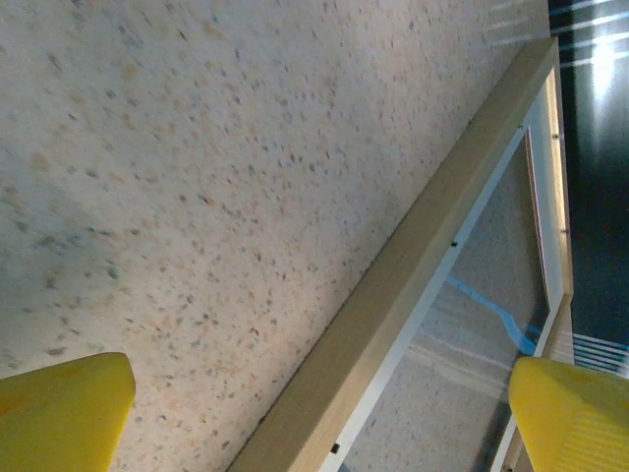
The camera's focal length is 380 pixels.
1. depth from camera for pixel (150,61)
Somewhere near 11.7 centimeters.
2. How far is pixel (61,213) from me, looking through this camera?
Depth: 10.5 centimeters.
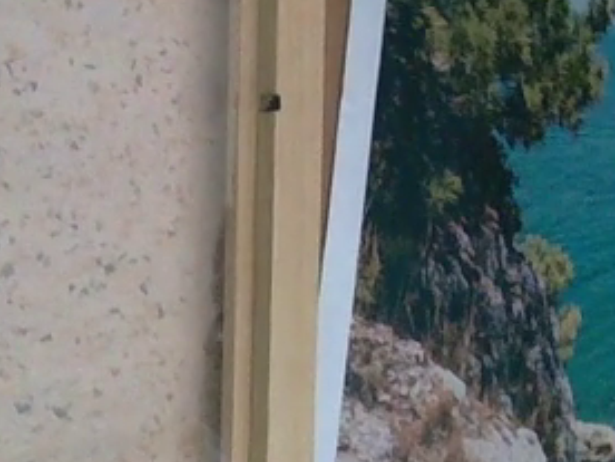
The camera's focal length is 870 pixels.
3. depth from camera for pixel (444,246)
Somewhere near 32.1 centimeters.
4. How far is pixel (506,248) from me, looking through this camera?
Depth: 34.7 centimeters.
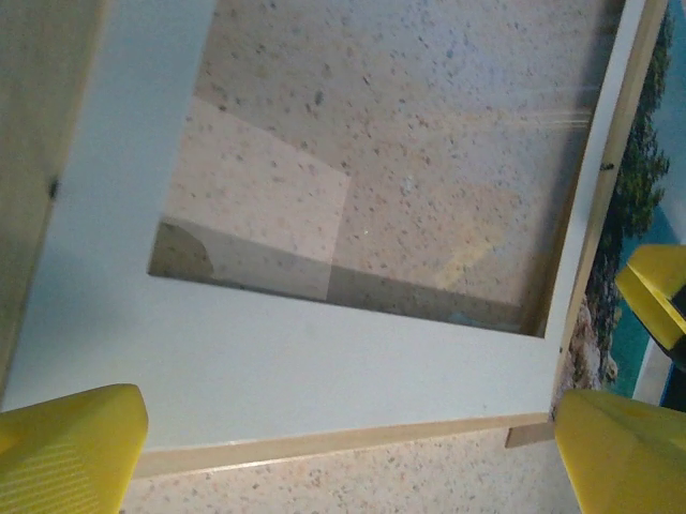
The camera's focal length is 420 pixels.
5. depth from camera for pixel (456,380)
Somewhere near 22.1 centimeters.
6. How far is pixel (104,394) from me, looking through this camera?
Depth: 8.3 centimeters.
